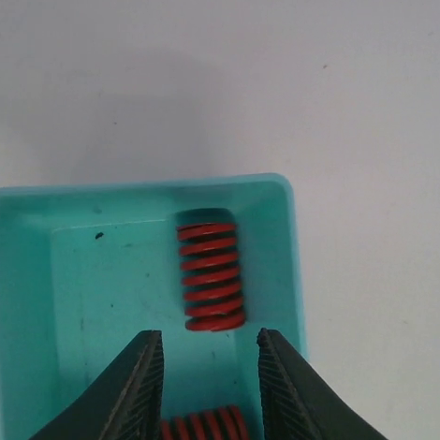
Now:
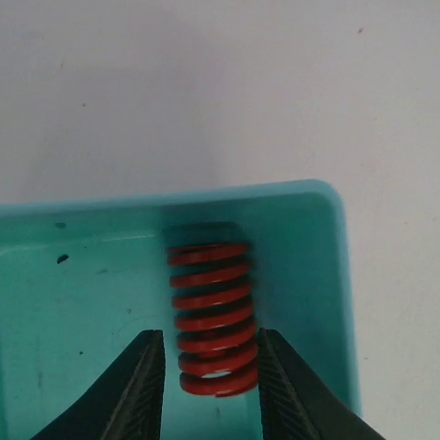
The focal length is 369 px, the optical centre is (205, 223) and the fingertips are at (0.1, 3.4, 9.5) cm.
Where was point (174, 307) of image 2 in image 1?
[182, 270]
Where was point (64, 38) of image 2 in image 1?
[101, 74]
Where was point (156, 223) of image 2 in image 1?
[167, 209]
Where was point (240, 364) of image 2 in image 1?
[229, 308]
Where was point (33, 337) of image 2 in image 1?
[77, 293]
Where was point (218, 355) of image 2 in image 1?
[213, 301]
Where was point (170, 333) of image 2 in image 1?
[178, 291]
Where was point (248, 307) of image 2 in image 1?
[235, 269]
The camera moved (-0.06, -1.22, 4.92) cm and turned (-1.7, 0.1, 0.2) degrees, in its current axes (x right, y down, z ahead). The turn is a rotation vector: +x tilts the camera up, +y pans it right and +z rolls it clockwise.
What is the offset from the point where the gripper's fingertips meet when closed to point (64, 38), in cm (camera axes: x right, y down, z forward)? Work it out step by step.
Same point in image 1: (101, 74)
Lens distortion: small
Without the rotation = (101, 74) rotated by (1.7, -0.1, -0.2) degrees = (98, 61)
Disparity in x = 98 - 64 = 34 px
Pixels from centre = 98 - 205 = -107 px
Depth = (focal length * move right - pixels from centre * move ahead) / disparity = (369 * (-0.06) - (-107) * 4.92) / 34 = (-22.14 - (-526.44)) / 34 = 504.3 / 34 = 14.8 cm
Right of the camera = (x - centre x) * depth / focal length = (64 - 205) * 14.8 / 369 = -5.7 cm
Down from the camera = (y - centre y) * depth / focal length = (38 - 223) * 14.8 / 369 = -7.4 cm
Offset = (right, down, depth) - fingertips = (-5.7, -7.4, 14.8) - (0.1, 3.4, 9.5) = (-5.8, -10.8, 5.3) cm
Between the fingers? no
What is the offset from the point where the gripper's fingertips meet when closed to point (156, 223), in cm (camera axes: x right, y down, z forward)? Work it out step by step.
Same point in image 1: (167, 209)
Lens distortion: small
Without the rotation = (167, 209) rotated by (1.7, -0.1, -0.2) degrees = (166, 198)
Disparity in y = 198 - 223 = -25 px
Pixels from centre = 198 - 223 = -25 px
Depth = (focal length * move down - pixels from centre * move ahead) / disparity = (369 * (-1.22) - (-25) * 4.92) / (-25) = (-450.18 - (-123)) / (-25) = -327.18 / (-25) = 13.1 cm
Right of the camera = (x - centre x) * depth / focal length = (156 - 205) * 13.1 / 369 = -1.7 cm
Down from the camera = (y - centre y) * depth / focal length = (223 - 223) * 13.1 / 369 = 0.0 cm
Offset = (right, down, depth) - fingertips = (-1.7, 0.0, 13.1) - (0.1, 3.4, 9.5) = (-1.8, -3.4, 3.6) cm
Between the fingers? no
